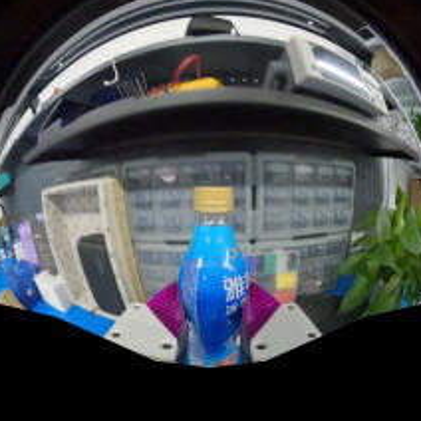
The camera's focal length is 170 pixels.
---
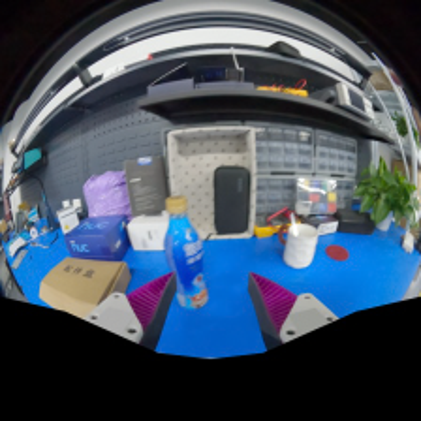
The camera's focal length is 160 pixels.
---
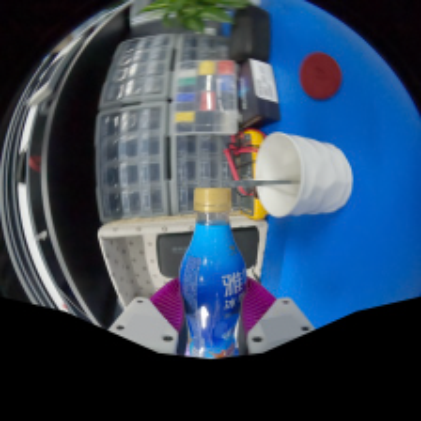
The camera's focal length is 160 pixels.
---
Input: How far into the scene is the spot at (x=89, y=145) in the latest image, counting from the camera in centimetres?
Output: 32.3 cm
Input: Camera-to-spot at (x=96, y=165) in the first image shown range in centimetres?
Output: 43.0 cm
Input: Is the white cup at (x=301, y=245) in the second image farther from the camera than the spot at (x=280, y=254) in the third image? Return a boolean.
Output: true
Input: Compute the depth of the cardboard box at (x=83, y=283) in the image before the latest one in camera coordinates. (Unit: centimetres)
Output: 23.3 cm
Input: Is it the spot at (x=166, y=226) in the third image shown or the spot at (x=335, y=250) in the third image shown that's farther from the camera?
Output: the spot at (x=166, y=226) in the third image shown
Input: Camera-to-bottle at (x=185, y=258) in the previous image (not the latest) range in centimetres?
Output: 22.6 cm
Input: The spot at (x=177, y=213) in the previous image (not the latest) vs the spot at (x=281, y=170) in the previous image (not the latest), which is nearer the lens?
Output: the spot at (x=177, y=213) in the previous image (not the latest)
